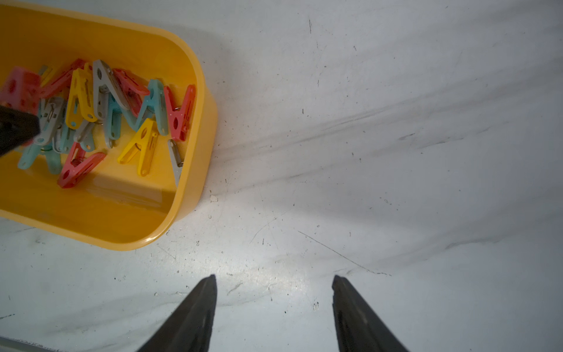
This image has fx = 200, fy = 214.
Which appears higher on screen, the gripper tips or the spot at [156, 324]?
In the picture, the gripper tips appear higher than the spot at [156, 324].
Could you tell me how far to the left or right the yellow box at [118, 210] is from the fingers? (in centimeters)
Lining my fingers up with the yellow box at [118, 210] takes a sideways move of 16.6 cm left.
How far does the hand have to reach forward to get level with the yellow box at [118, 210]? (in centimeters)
Moving straight along its axis, the tool tip reaches the level of the yellow box at [118, 210] after 10.6 cm.
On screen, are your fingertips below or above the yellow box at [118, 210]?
The fingertips appear below the yellow box at [118, 210] in the image.
